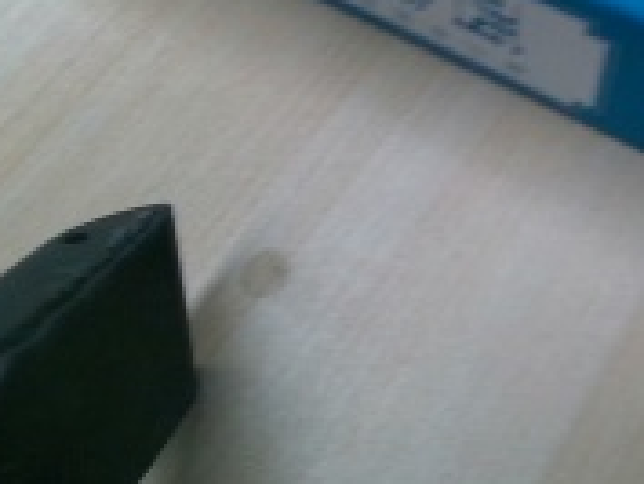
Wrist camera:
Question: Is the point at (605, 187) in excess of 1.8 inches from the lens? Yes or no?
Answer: yes

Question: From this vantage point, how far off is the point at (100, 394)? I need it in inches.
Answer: About 3.0 inches from the camera.

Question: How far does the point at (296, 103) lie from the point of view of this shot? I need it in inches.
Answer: The camera is 4.6 inches from the point at (296, 103).

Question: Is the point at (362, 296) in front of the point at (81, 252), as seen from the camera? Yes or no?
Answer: no

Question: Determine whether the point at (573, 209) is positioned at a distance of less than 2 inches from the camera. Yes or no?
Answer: no

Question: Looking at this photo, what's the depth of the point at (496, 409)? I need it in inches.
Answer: Close to 3.8 inches.

